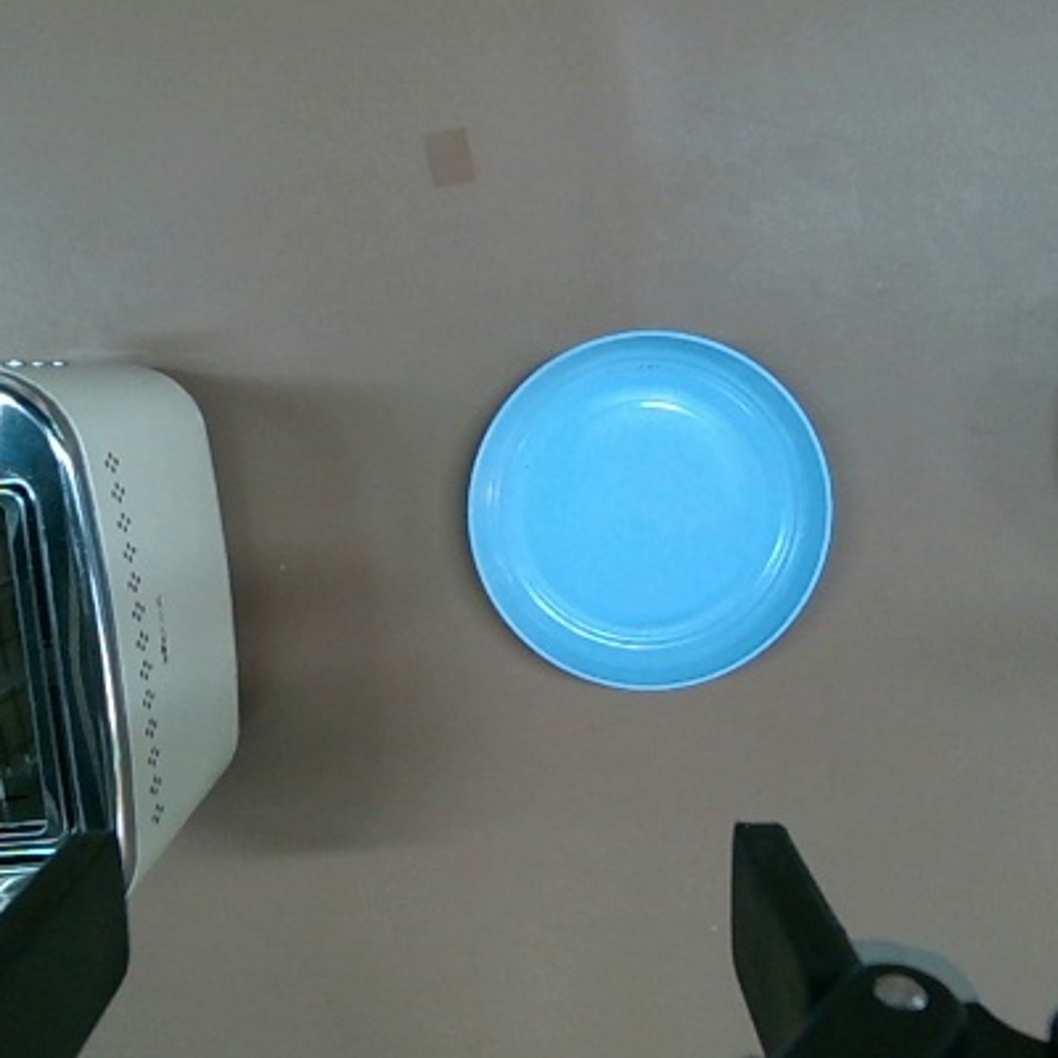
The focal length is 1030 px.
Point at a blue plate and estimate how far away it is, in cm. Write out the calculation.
Location: (646, 488)
Endpoints: (469, 510), (831, 510)
Apparent size = 831 − 469 = 362 px
True size ≈ 20.0 cm
Depth = focal length × true size / apparent size = 1030 × 20.0 / 362 = 56.9 cm
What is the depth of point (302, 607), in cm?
59.7
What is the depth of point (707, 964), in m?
0.61
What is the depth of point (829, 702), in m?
0.59
